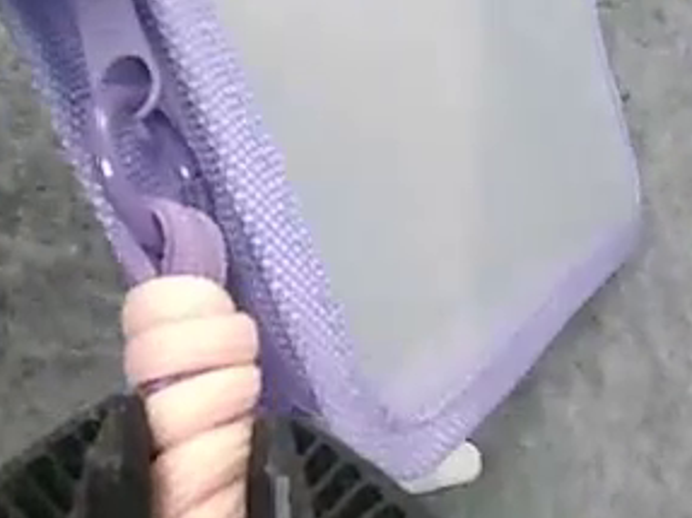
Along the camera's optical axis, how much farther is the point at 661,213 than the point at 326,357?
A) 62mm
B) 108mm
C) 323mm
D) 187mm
D)
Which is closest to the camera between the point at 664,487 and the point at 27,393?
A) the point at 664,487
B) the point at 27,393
B)
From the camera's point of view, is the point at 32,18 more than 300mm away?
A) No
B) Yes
A)
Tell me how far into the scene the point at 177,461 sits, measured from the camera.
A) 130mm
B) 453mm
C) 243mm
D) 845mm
A)
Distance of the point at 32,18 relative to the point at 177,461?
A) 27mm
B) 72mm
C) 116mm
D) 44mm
B)
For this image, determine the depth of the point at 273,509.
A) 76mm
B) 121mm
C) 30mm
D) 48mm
B)
